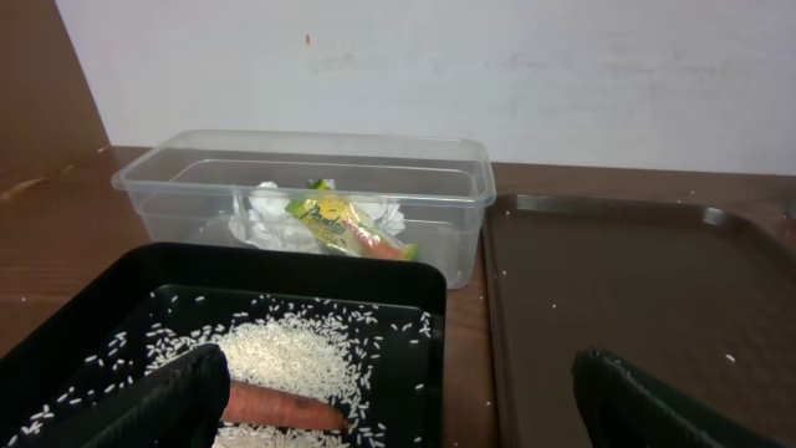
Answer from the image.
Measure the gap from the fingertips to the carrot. Around 189 mm.
